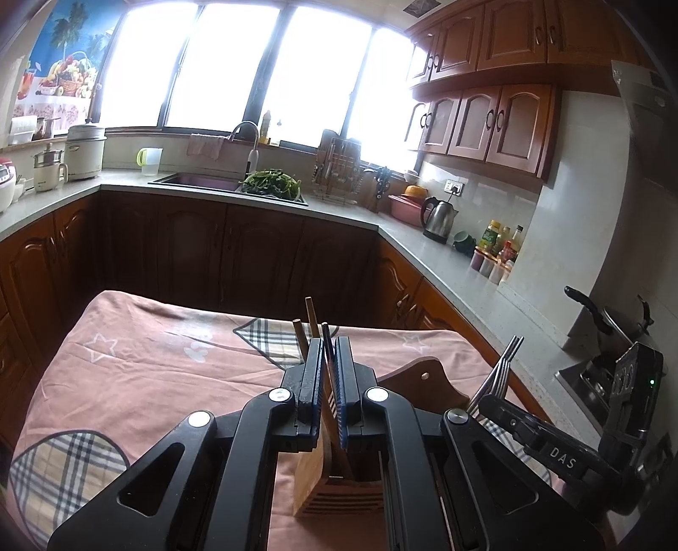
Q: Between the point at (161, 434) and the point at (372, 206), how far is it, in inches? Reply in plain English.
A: The Euclidean distance from the point at (372, 206) to the point at (161, 434) measures 62.0 in.
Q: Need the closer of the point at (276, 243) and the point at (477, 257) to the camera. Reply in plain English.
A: Between the point at (276, 243) and the point at (477, 257), the one closer to the camera is the point at (477, 257).
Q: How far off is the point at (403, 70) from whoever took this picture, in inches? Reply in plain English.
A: Relative to the camera, the point at (403, 70) sits at a depth of 54.7 in.
